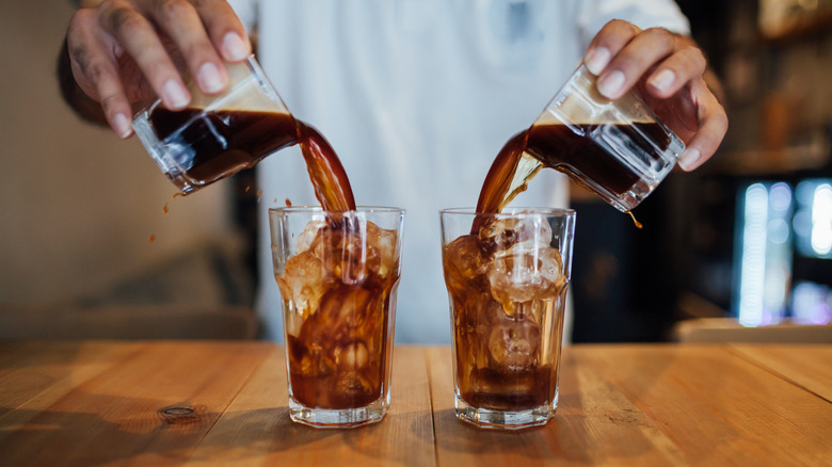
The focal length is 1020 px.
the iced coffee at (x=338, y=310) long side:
132 mm
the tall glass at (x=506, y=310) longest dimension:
134 mm
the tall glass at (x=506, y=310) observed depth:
623 mm
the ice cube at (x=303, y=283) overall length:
41 mm
